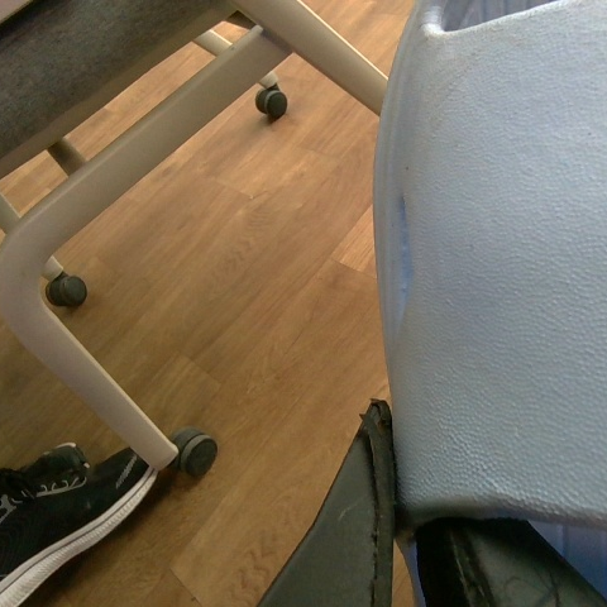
Prompt: From the camera's view, to reach the black castor wheel at (272, 104), which way must the white sole at (19, 584) travel horizontally?
Response: right

Prompt: Would the caster wheel at (196, 455) turn out too wide for fingers spreading to 10 cm? Yes or no?
Response: no

Prompt: Left or right: which way does the white sole at (19, 584) travel to reach the caster wheel at (196, 455) in this shot?
Response: right

Prompt: To be at the caster wheel at (196, 455), must the black castor wheel at (272, 104) go farther from the camera or closer to it?
Response: closer

Prompt: Answer up or down. In the frame, which way is the caster wheel at (196, 455) from the white sole at (19, 584)?
Response: up

Prompt: is the black castor wheel at (272, 104) down or up from the white sole at (19, 584) in the frame
Response: up

Prompt: Would getting the black castor wheel at (272, 104) to the white sole at (19, 584) involve moving it closer to the camera or farther from the camera?
Response: closer

